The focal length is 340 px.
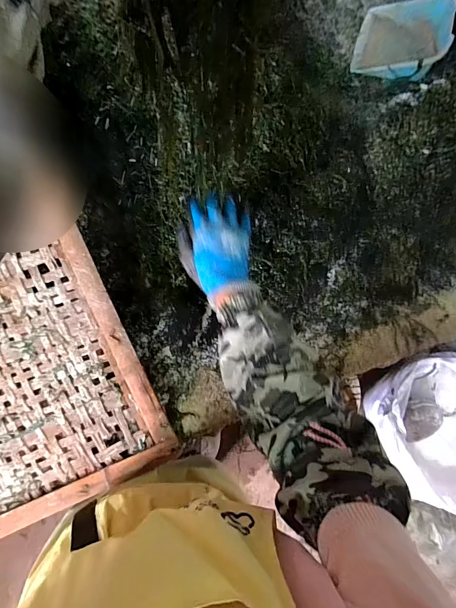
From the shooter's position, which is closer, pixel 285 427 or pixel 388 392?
pixel 285 427

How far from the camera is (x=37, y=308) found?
0.532m

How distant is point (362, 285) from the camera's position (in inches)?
27.27

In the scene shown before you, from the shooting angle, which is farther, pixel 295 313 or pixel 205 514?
pixel 295 313

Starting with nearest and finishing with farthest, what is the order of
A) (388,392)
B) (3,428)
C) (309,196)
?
(3,428) → (309,196) → (388,392)

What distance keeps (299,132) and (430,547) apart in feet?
4.222

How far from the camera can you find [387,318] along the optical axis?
0.673m

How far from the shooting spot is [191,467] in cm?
65.7

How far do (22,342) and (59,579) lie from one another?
35.6 centimetres

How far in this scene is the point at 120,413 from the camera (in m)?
0.555

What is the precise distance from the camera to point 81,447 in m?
0.542

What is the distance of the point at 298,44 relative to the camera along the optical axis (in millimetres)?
862

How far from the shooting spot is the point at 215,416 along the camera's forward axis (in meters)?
0.601

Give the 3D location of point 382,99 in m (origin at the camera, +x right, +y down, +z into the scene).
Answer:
(0.371, -0.492, 0.820)

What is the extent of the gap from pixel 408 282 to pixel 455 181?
0.210m

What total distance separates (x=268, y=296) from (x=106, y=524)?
0.438 meters

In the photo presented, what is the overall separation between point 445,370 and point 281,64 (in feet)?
2.884

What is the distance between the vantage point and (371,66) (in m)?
0.852

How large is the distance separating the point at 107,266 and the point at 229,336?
381mm

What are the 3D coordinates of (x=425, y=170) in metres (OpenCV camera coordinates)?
(0.388, -0.264, 0.676)

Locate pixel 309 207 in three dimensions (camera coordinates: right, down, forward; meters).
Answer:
(0.155, -0.186, 0.651)

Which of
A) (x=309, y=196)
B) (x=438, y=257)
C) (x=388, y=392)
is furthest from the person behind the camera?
(x=388, y=392)

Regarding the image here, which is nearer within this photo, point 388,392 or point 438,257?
point 438,257
